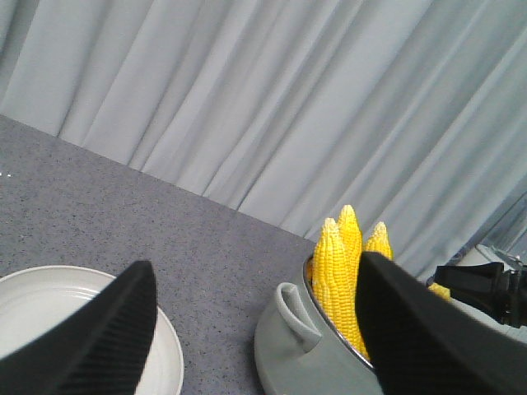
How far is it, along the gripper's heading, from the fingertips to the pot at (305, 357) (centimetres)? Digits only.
21.4
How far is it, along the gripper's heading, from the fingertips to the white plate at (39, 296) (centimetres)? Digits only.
23.5
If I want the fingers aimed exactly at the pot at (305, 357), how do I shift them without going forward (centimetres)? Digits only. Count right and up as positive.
(5.3, -24.6)
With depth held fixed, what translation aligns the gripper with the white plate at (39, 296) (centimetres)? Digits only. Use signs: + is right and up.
(-21.0, -18.5)
